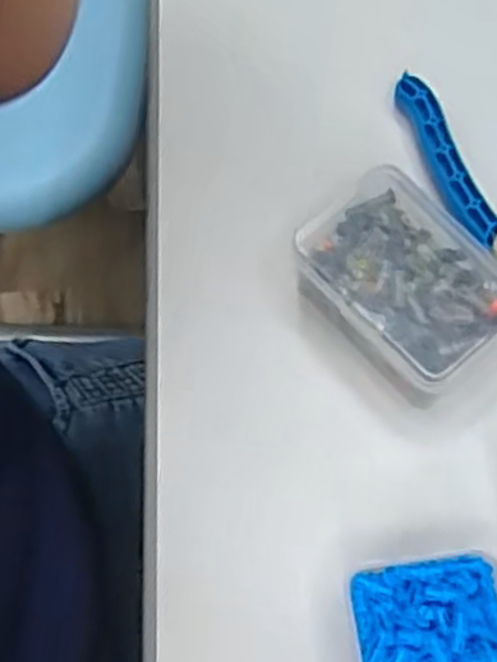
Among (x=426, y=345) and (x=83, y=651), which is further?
(x=83, y=651)

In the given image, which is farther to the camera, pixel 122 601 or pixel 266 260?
pixel 122 601

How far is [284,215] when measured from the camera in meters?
0.356

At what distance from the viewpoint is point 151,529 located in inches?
12.03

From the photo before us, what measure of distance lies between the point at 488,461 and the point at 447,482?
17mm

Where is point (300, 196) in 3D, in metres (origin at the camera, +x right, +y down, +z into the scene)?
(0.021, -0.054, 0.358)

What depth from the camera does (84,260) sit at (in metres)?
1.034

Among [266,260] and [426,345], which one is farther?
[266,260]

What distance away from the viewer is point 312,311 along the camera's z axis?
0.333 metres

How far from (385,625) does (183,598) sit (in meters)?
0.072

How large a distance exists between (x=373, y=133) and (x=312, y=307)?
3.28 inches

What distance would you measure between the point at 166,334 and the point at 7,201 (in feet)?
1.282

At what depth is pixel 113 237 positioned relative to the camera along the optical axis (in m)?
1.030

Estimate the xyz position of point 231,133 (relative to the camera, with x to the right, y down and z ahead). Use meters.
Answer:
(-0.007, -0.086, 0.393)

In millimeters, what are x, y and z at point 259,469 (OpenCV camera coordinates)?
(4, 50, 315)

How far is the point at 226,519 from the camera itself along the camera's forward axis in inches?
12.15

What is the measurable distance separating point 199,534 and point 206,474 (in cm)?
2.1

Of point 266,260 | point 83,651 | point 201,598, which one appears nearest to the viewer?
point 201,598

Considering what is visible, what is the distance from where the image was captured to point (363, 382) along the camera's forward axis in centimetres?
32.1

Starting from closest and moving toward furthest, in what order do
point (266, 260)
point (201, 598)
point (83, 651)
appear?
point (201, 598) < point (266, 260) < point (83, 651)

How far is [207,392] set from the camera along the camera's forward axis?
32.5cm

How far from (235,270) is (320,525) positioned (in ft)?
0.340

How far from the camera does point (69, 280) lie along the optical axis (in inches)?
40.88
